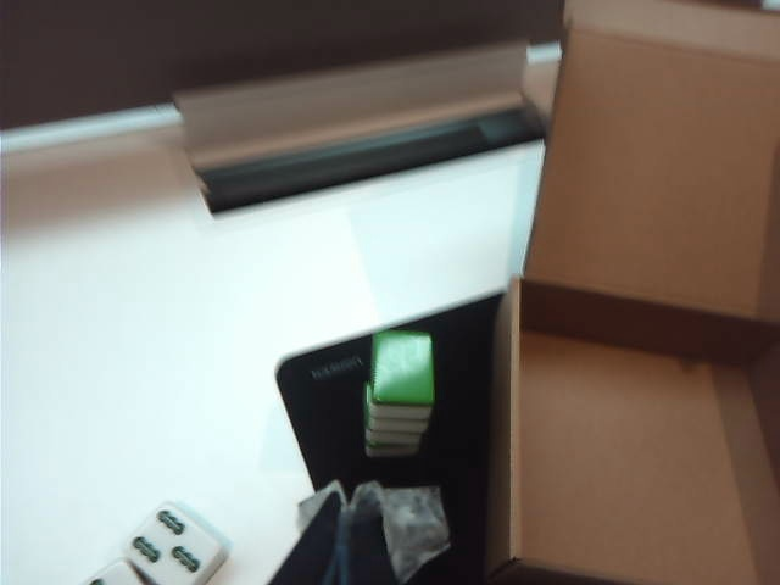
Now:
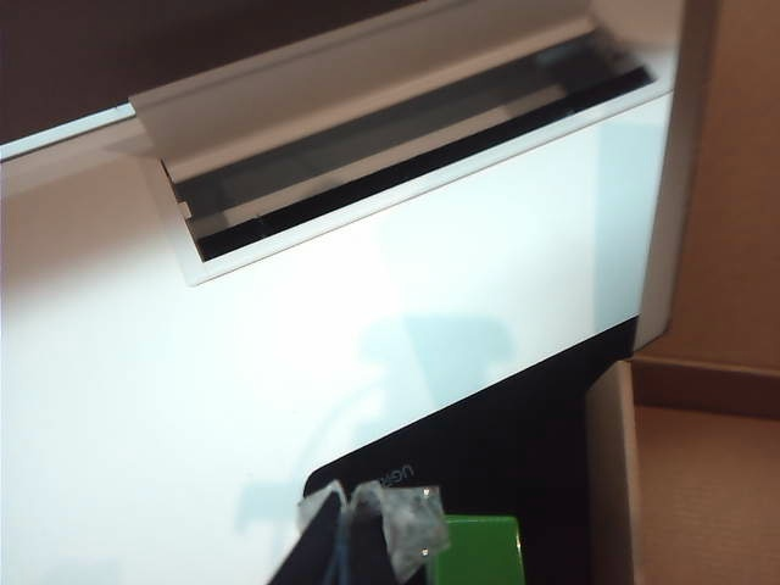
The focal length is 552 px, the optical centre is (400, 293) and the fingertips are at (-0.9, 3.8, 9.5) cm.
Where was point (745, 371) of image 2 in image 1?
[599, 288]
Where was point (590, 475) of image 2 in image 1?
[491, 374]
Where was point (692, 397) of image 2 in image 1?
[567, 321]
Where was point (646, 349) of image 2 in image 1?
[529, 265]
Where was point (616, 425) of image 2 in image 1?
[507, 322]
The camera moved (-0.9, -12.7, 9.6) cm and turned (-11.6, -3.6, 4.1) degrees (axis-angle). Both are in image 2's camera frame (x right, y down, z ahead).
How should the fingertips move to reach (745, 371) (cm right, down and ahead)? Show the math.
In image 1: (599, 288)
Lens distortion: small
Corrected for the turn = (599, 288) rotated by (11.6, 3.6, -4.1) degrees = (640, 156)
Parallax in y = 156 − 371 = -215 px
Pixels from centre = 156 − 293 = -137 px
Depth = (focal length × move down − pixels from centre × move ahead) / parallax = (552 × (-12.7) − (-137) × 9.6) / (-215) = (-7010.4 − (-1315.2)) / (-215) = -5695.2 / (-215) = 26.5 cm
Right of the camera ≈ 16.4 cm
Down from the camera ≈ 3.7 cm
From the fingertips = (right, down, depth) − fingertips = (16.4, 3.7, 26.5) − (-0.9, 3.8, 9.5) = (17.3, -0.1, 17.0) cm
Between the fingers? no
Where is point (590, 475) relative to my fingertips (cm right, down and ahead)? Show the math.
In image 1: (491, 374)
Lens distortion: small
Corrected for the turn = (491, 374) rotated by (11.6, 3.6, -4.1) degrees = (528, 254)
Parallax in y = 254 − 475 = -221 px
Pixels from centre = 254 − 293 = -39 px
Depth = (focal length × move down − pixels from centre × move ahead) / parallax = (552 × (-12.7) − (-39) × 9.6) / (-221) = (-7010.4 − (-374.4)) / (-221) = -6636 / (-221) = 30.0 cm
Right of the camera = (x − centre x) × depth / focal length = (590 − 400) × 30.0 / 552 = 10.3 cm
Down from the camera = (y − centre y) × depth / focal length = (475 − 293) × 30.0 / 552 = 9.9 cm
From the fingertips = (right, down, depth) − fingertips = (10.3, 9.9, 30.0) − (-0.9, 3.8, 9.5) = (11.2, 6.1, 20.5) cm
Between the fingers? no
